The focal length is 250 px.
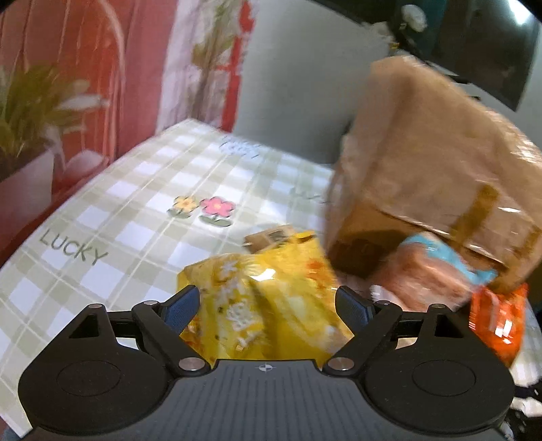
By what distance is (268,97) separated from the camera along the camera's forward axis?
3.629ft

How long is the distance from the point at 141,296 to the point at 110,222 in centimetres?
10.5

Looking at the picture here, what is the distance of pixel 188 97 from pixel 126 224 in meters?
0.403

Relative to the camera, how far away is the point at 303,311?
0.134m

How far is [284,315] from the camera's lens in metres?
0.130

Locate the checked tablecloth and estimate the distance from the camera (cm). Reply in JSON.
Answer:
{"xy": [135, 210], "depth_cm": 26.6}

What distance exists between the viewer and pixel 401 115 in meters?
0.165

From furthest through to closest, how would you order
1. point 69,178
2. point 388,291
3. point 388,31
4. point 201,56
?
point 388,31
point 201,56
point 69,178
point 388,291

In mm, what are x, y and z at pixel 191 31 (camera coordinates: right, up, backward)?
(-152, 402, -383)

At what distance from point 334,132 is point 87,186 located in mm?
1524

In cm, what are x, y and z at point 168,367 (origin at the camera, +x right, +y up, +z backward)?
(-2.7, -3.9, -6.0)

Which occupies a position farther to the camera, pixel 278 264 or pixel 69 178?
pixel 69 178

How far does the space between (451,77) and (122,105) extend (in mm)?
1162

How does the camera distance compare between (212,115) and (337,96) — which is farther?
(337,96)

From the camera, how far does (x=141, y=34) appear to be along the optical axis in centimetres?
27.6

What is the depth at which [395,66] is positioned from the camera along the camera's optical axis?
165 mm

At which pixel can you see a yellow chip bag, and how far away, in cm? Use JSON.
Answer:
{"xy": [278, 257], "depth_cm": 16.7}

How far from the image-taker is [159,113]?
0.445 metres

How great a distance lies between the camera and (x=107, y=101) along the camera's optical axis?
29.6 centimetres
